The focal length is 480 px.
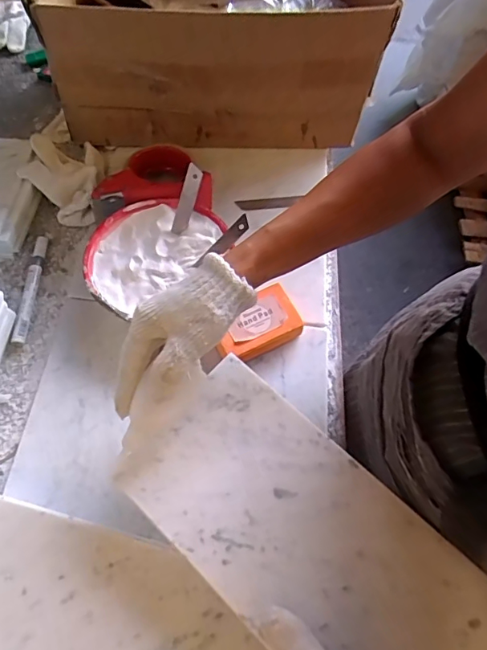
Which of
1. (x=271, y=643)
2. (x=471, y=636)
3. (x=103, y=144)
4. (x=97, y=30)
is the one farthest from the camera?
(x=103, y=144)

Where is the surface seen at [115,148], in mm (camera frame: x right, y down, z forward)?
(-184, -255, 656)

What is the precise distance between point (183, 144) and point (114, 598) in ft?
1.769

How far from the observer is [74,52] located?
1.709 feet

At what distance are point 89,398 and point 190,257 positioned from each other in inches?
7.37

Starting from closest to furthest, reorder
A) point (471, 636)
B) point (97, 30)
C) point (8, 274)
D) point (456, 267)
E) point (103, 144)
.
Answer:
point (471, 636) → point (97, 30) → point (8, 274) → point (103, 144) → point (456, 267)

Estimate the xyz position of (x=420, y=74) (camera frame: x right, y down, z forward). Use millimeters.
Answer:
(611, -865, 1610)

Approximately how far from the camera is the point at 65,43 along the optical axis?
0.511 meters

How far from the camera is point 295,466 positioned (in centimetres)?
41.9

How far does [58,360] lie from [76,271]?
116 mm

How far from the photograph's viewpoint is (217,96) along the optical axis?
58.3 centimetres

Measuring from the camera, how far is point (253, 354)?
0.526 m

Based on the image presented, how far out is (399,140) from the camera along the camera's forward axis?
0.386 meters

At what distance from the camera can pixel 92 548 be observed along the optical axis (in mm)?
411

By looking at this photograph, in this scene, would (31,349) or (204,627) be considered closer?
(204,627)

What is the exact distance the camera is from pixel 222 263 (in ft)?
1.211

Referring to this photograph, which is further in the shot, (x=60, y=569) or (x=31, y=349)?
(x=31, y=349)

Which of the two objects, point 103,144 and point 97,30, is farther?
point 103,144

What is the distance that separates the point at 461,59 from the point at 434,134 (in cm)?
140.0

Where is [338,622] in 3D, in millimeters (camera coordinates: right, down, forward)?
(67, 211, 372)

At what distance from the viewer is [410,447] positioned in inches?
15.89

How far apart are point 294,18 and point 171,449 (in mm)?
453

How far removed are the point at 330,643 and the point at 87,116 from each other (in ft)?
2.040
